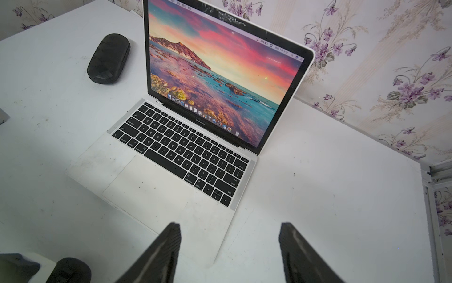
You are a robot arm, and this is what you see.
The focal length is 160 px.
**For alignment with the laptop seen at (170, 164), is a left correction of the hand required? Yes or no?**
Yes

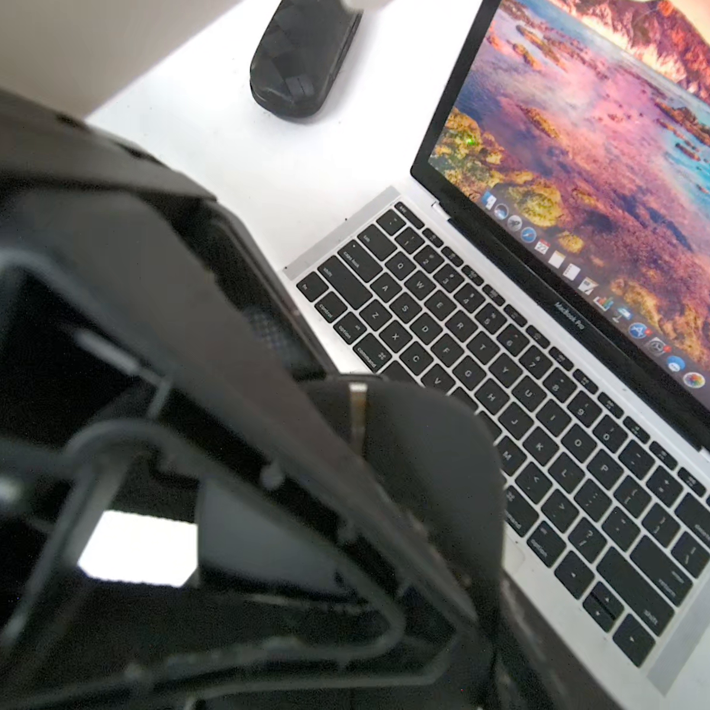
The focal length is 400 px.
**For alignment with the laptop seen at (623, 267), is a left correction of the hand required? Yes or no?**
No

